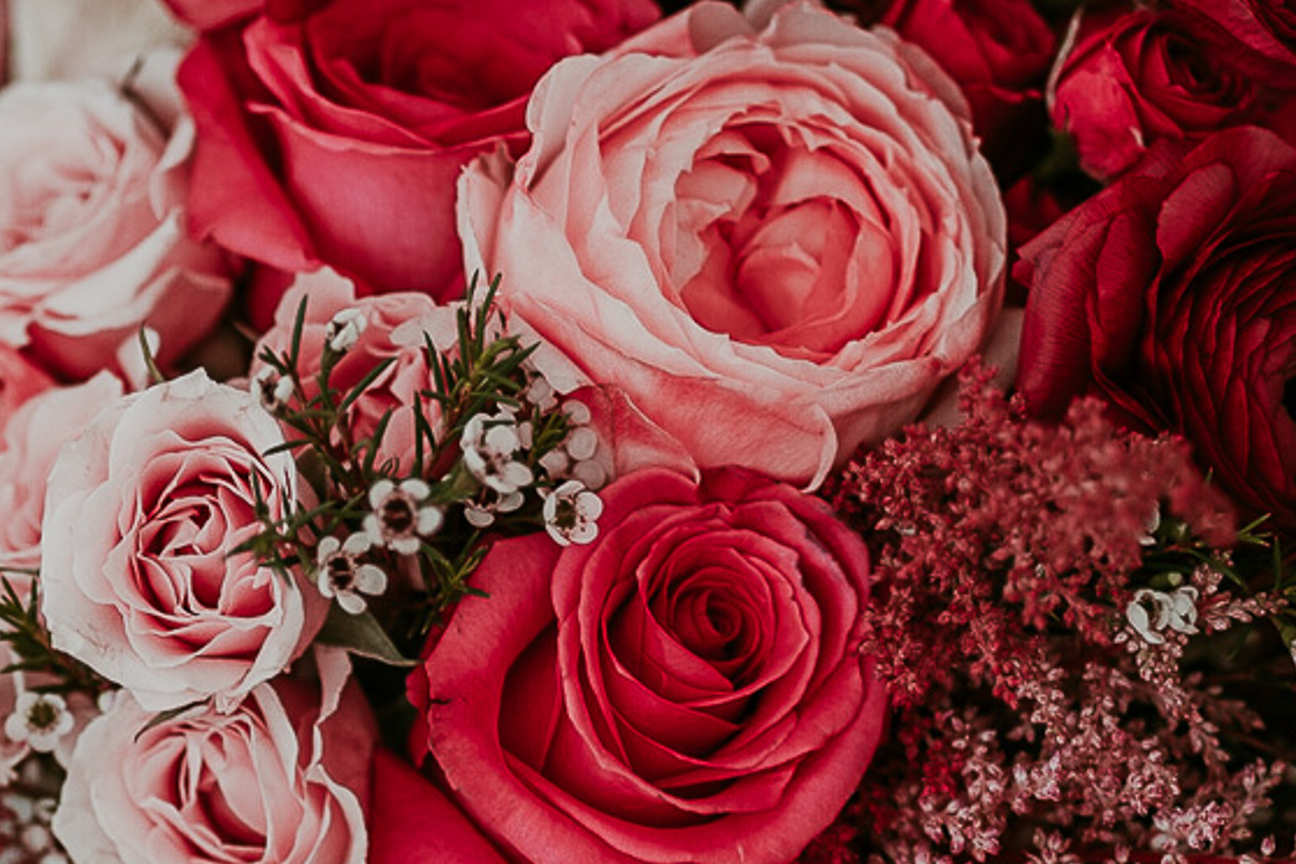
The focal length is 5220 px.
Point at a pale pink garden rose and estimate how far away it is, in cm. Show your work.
Pixel: (746, 238)
Endpoints: (458, 212), (1004, 254)
Size in pixels = sqrt((1004 - 458)**2 + (254 - 212)**2) = 548 px
Actual size ~ 6.9 cm
Distance from the camera = focal length * actual size / size in pixels = 5220 * 6.9 / 548 = 65.7 cm
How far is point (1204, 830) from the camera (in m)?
0.656
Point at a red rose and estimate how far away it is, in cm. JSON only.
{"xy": [642, 756], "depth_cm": 64.5}
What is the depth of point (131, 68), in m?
0.709
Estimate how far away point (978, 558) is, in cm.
65.5
